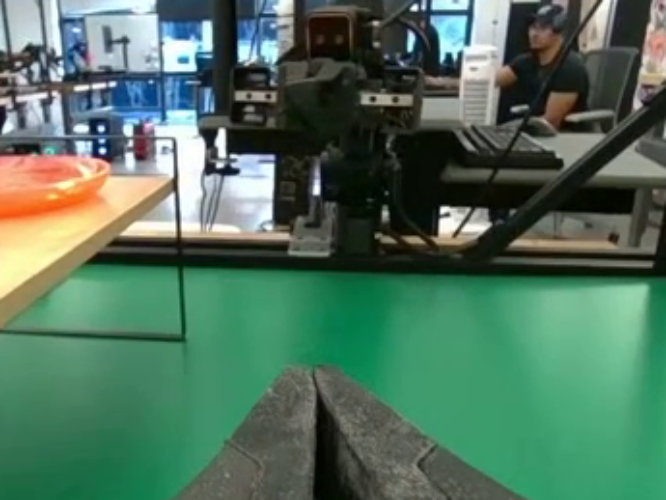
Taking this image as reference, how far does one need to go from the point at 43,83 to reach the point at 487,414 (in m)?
4.78

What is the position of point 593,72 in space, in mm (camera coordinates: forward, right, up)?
(3821, 1459, 1000)

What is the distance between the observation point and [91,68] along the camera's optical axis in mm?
4725

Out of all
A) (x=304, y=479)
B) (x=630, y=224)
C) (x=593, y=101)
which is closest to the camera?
(x=304, y=479)

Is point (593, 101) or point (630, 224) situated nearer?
point (630, 224)

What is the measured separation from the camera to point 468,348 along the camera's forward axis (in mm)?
563

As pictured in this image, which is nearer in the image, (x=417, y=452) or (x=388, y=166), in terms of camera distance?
(x=417, y=452)

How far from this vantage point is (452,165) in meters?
1.12

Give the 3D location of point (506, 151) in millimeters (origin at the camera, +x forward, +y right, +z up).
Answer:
(1084, 280, 160)

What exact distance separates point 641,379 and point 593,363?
37 mm

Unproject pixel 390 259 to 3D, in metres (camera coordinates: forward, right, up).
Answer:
(0.760, 0.066, -0.013)

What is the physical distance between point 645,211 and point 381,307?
585 mm

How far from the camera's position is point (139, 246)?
31.43 inches

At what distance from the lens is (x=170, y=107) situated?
16.019 feet

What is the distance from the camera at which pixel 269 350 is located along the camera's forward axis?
544mm

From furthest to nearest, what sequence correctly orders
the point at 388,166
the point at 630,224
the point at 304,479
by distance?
the point at 630,224 > the point at 388,166 > the point at 304,479

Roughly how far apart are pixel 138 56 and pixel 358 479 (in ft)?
16.96

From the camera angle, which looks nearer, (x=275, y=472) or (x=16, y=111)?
(x=275, y=472)

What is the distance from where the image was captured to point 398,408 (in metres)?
0.46

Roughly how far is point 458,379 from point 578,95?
3535mm

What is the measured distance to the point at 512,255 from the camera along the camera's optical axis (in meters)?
0.79

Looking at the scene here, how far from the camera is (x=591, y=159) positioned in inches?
29.16

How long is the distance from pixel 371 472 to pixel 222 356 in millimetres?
475
